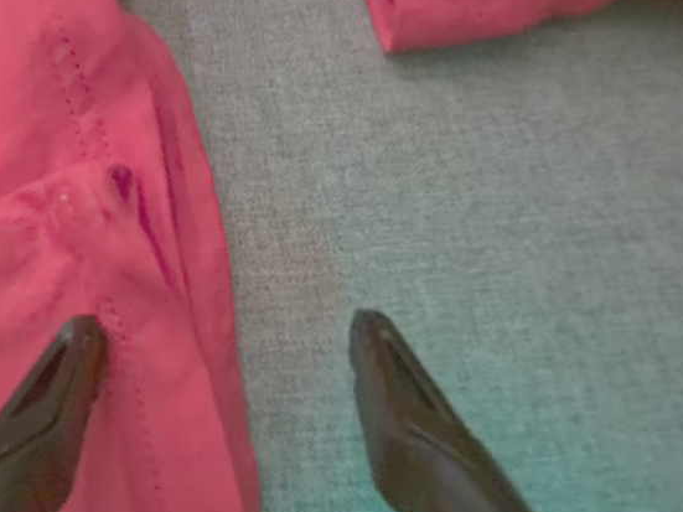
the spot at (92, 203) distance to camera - 4.1 in
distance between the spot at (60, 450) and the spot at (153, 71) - 3.2 in
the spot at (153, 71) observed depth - 4.9 in
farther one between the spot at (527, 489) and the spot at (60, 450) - the spot at (527, 489)
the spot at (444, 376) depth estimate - 4.4 in
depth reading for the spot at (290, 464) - 4.0 in
